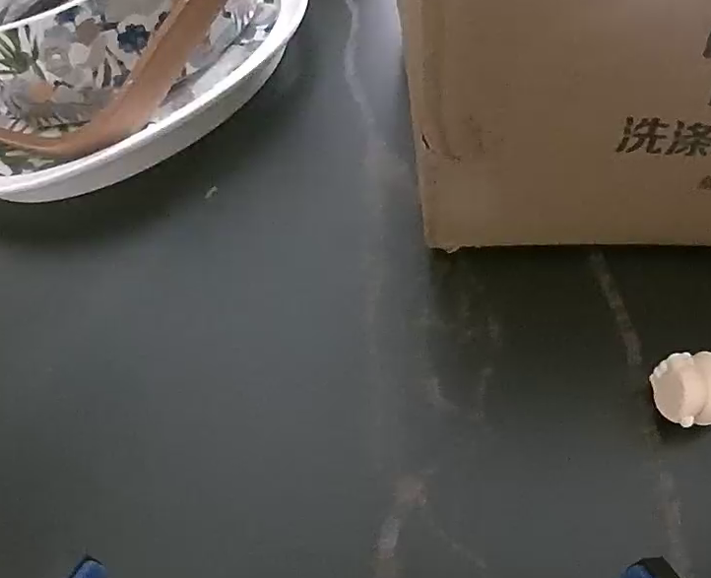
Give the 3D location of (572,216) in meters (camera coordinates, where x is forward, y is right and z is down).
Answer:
(0.180, 0.067, -0.024)

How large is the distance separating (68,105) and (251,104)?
82mm

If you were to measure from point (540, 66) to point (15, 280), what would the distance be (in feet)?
0.697

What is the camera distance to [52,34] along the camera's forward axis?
211 millimetres

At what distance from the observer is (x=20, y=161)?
253 millimetres

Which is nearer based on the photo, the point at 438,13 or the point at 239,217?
the point at 438,13

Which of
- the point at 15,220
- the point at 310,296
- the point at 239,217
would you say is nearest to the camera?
the point at 310,296

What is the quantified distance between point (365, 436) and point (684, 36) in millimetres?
138

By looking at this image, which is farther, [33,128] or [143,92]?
[33,128]

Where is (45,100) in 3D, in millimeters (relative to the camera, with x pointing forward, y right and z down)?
(238, -136, -89)

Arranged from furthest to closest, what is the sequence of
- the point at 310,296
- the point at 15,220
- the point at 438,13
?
the point at 15,220, the point at 310,296, the point at 438,13

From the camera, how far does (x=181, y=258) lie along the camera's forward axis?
21.8cm

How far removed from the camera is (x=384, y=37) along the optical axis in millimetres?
280

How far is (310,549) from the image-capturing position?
0.510 ft

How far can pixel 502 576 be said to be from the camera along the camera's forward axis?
145mm

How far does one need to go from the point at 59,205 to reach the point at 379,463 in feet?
0.599

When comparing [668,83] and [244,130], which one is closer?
[668,83]

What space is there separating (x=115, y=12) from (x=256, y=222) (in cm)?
10.8

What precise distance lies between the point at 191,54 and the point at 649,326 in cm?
20.4

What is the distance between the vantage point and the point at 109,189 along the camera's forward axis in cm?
24.6

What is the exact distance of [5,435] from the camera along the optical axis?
0.614 feet

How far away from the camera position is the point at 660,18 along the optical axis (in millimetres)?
117

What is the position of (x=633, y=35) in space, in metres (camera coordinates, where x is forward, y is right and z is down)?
(0.122, 0.063, -0.061)
